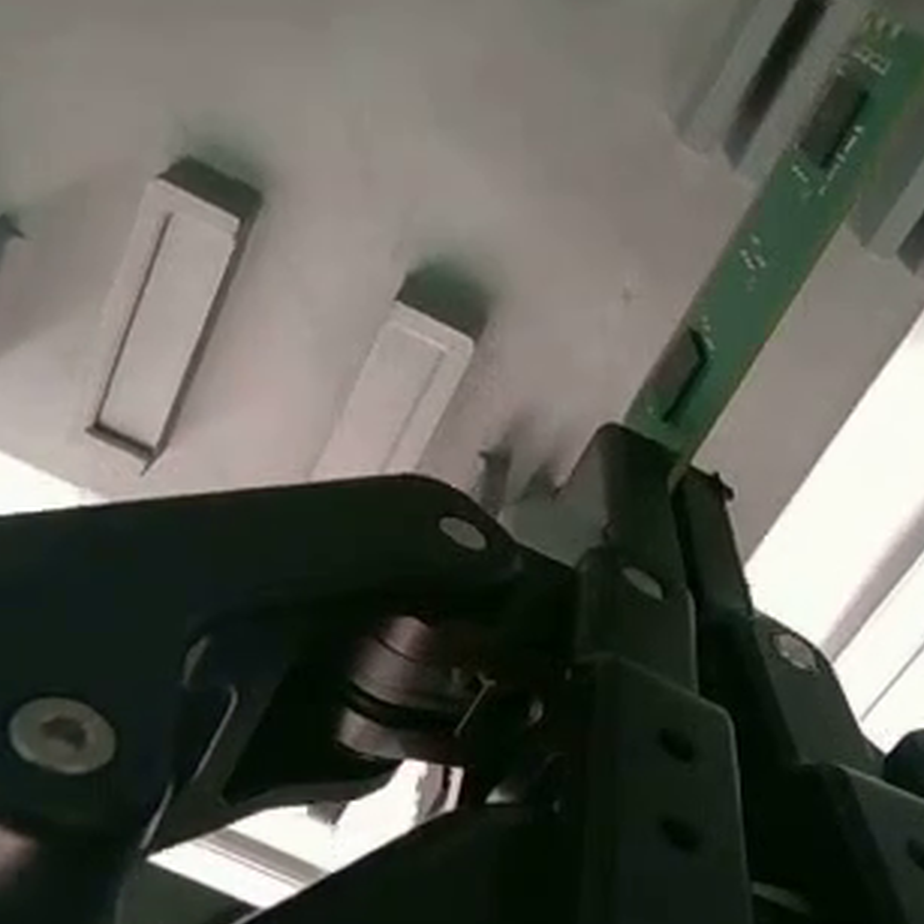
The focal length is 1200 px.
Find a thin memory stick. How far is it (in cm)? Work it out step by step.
Pixel: (787, 242)
Endpoints: (659, 441), (907, 32)
Size in the image = √((907 - 659)² + (441 - 32)²) = 478 px
Physical size ≈ 6.2 cm
Depth = focal length · physical size / size in the image = 1200 · 6.2 / 478 = 15.6 cm
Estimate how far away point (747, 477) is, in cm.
24.6
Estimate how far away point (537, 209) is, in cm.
22.0
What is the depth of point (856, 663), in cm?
27.5
